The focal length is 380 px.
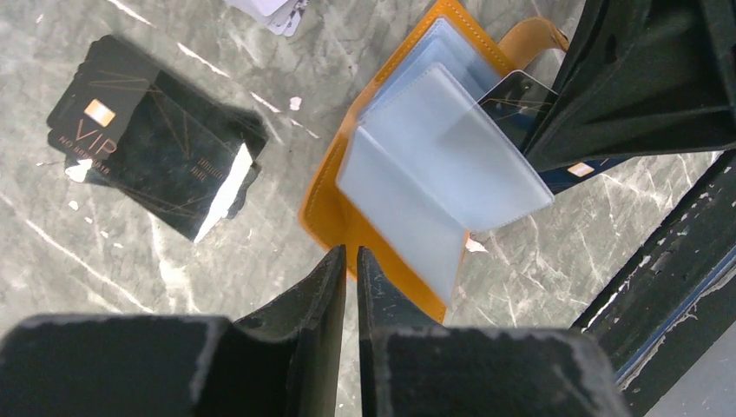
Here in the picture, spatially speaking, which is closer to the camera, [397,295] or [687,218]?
[397,295]

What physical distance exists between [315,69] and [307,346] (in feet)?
0.542

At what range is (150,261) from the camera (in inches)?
8.34

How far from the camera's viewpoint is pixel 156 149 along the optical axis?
18.8cm

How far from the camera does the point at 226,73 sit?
0.620ft

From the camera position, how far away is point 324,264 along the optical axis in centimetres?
11.8

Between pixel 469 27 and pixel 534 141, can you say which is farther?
pixel 469 27

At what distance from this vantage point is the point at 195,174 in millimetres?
195

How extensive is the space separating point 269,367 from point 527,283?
252 mm

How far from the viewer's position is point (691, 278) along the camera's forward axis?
0.286 metres

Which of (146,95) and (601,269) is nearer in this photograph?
(146,95)

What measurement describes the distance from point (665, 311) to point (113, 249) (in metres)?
0.390

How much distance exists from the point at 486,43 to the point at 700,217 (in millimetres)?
215

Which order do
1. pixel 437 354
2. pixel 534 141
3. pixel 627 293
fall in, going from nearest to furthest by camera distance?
pixel 437 354, pixel 534 141, pixel 627 293

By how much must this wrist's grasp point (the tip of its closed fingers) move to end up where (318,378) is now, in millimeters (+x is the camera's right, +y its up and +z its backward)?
(-4, -17, 73)

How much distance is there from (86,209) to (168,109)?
0.072 metres

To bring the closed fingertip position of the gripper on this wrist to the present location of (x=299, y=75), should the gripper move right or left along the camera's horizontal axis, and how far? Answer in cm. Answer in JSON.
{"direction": "left", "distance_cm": 2.9}

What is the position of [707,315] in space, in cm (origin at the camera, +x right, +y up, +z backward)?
(27.3, -8.4, -29.7)

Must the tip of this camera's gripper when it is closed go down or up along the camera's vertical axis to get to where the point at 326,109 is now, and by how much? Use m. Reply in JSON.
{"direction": "up", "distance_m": 0.072}

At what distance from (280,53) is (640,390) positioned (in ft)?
1.238

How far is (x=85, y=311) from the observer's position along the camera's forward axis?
0.214 metres

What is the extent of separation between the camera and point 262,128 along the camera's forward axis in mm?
200

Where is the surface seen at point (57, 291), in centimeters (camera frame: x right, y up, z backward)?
(-17.3, -4.5, -20.8)

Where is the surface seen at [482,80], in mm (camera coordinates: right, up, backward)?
(64, 72, -206)

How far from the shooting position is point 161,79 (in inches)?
7.10

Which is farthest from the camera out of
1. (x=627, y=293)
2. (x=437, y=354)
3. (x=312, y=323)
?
(x=627, y=293)

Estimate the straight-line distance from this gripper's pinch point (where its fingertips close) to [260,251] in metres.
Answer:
0.092
